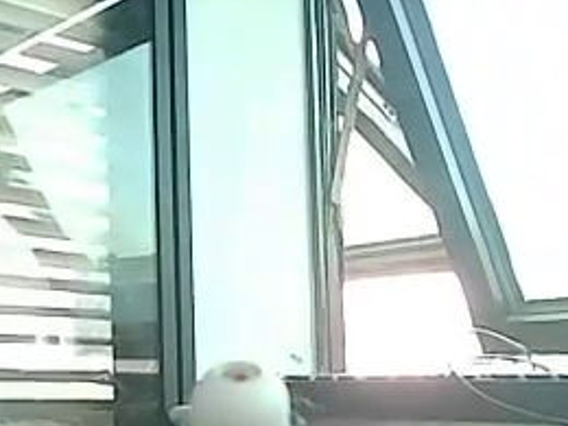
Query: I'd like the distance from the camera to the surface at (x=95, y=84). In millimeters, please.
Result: 839 mm
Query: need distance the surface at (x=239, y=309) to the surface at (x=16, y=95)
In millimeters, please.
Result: 249 mm
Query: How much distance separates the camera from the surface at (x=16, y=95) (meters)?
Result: 0.793 m
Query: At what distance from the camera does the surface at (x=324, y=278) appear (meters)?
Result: 0.892 m
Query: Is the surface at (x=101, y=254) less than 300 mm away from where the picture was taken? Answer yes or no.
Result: no
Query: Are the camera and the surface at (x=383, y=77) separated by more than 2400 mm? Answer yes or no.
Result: no
